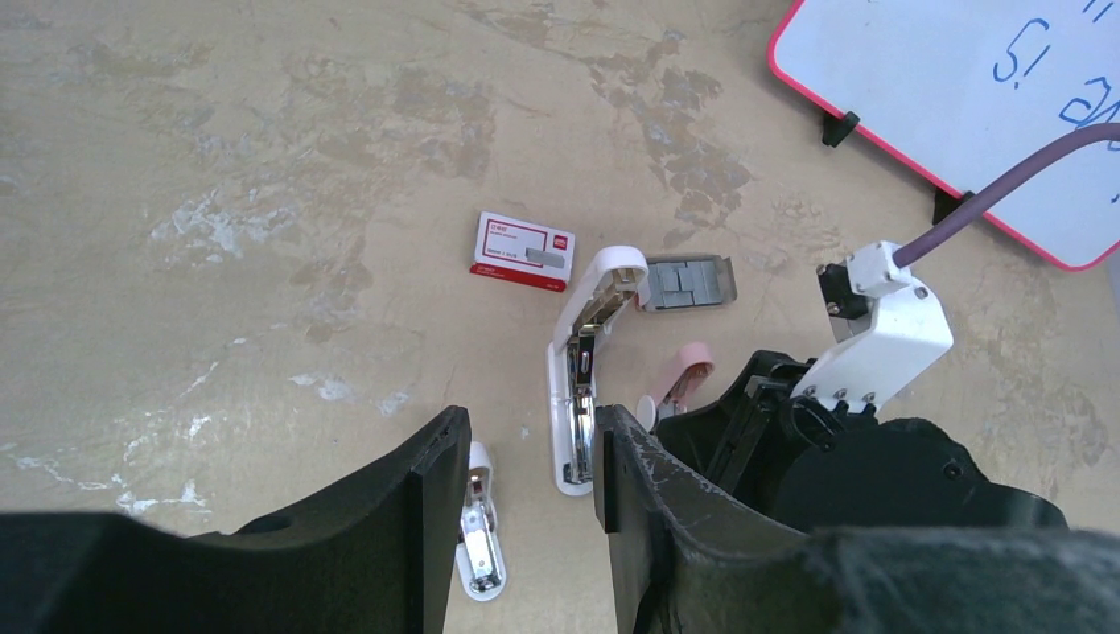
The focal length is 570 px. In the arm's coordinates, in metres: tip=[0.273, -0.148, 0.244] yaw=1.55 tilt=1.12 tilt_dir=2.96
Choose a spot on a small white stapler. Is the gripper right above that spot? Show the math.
Small white stapler: at (604, 291)
Spot straight below the gripper: (437, 452)
Offset right in the picture ≈ 0.075 m
Offset up in the picture ≈ 0.086 m
Picture right, in the arm's axes = (cos(yaw), sin(yaw)) = (cos(1.55), sin(1.55)) = (0.021, 1.000)
Picture up, in the arm's axes = (-sin(yaw), cos(yaw)) = (-1.000, 0.021)
Move = offset right × picture right + offset up × picture up = 0.075 × (0.021, 1.000) + 0.086 × (-1.000, 0.021) = (-0.084, 0.077) m
New position = tip + move = (0.273, -0.148) + (-0.084, 0.077) = (0.189, -0.071) m
Distance to move = √((-0.084)² + 0.077²) = 0.114 m
Lined up (within 0.02 m)? 0.114 ≥ 0.02, so no
